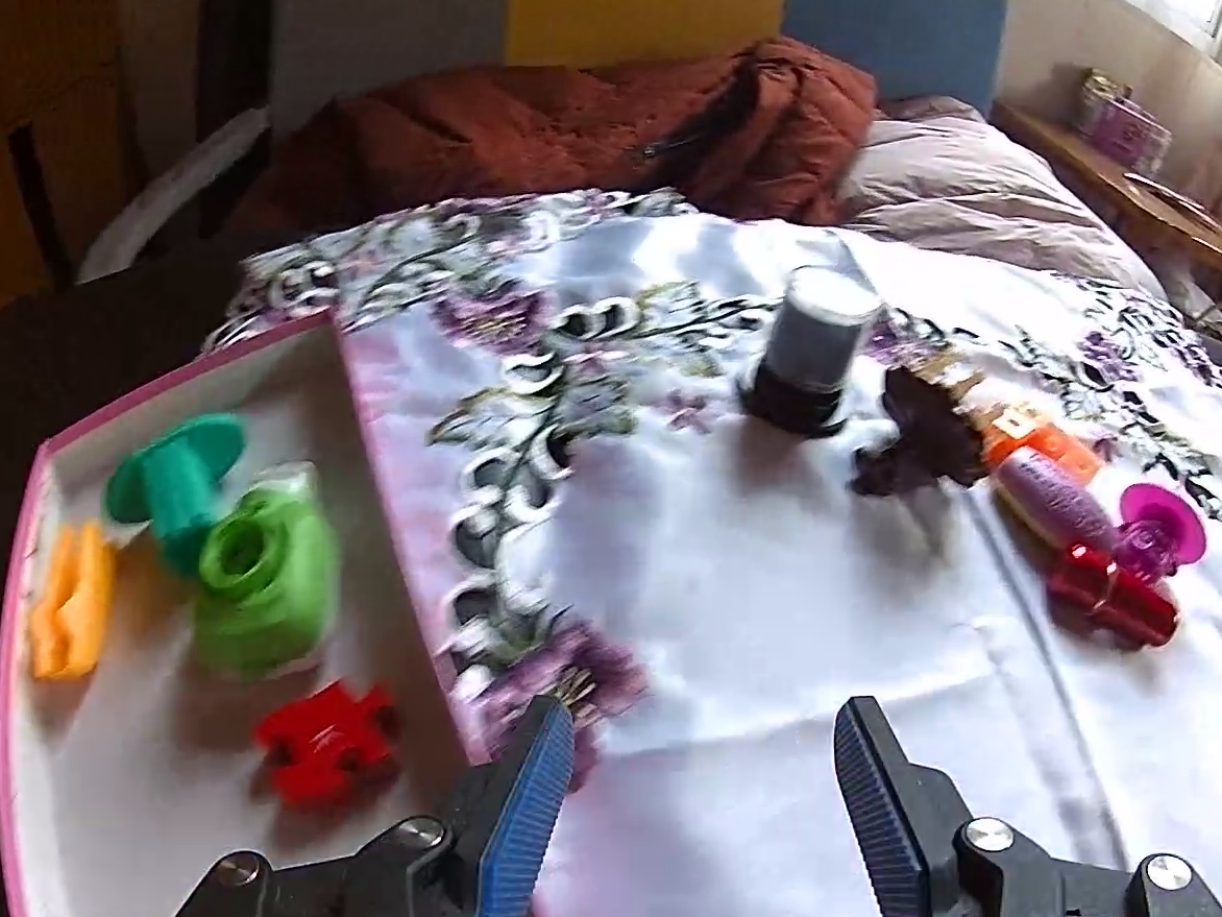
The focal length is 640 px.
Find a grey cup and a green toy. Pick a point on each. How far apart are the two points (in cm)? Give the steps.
Grey cup: at (816, 354), depth ≈ 26.8 cm
Green toy: at (264, 583), depth ≈ 16.5 cm
Gap across the image ≈ 20.8 cm
Depth gap = 26.8 - 16.5 = 10.3 cm
Total distance = √(gap across the image² + depth gap²) = √(20.8² + 10.3²) = 23.2 cm
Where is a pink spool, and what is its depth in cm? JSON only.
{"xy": [1161, 531], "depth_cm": 25.7}
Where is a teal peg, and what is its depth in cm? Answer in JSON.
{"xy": [175, 479], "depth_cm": 18.3}
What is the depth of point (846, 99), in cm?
59.5
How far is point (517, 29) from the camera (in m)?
0.641
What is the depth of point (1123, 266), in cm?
56.0
